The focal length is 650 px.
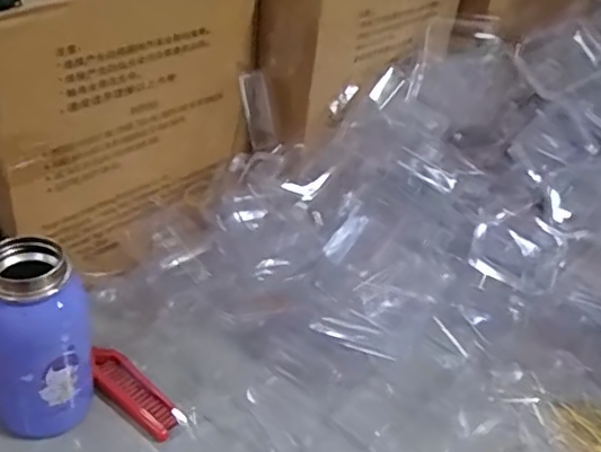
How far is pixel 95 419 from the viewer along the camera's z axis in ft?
1.585

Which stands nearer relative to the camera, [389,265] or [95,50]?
[95,50]

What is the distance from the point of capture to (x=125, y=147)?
1.890 feet

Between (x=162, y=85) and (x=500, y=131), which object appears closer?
(x=162, y=85)

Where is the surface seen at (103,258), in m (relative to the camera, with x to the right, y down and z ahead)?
(-0.193, 0.032, 0.615)

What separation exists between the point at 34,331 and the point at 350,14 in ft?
1.394

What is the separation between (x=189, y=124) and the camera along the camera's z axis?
62.6cm

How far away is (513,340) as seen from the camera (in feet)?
1.905

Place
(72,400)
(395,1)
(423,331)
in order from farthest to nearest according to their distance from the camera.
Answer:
(395,1)
(423,331)
(72,400)

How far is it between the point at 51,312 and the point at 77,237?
6.97 inches

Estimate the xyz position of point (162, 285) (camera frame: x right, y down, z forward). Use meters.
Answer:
(-0.131, 0.057, 0.601)

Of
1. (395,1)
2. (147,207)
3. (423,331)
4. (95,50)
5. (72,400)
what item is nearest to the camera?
(72,400)

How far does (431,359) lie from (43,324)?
0.315m

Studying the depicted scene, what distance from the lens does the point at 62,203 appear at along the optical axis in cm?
54.4

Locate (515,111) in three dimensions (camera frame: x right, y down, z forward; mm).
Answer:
(225, -121, 715)

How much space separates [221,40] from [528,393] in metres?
0.409

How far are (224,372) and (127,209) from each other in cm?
18.9

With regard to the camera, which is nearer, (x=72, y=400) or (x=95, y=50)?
(x=72, y=400)

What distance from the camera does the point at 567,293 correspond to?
64.8 cm

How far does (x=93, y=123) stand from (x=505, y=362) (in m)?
0.402

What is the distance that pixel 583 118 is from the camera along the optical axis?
70.2cm

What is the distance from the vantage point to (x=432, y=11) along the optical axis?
2.511 feet

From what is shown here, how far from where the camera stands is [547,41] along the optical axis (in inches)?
29.32
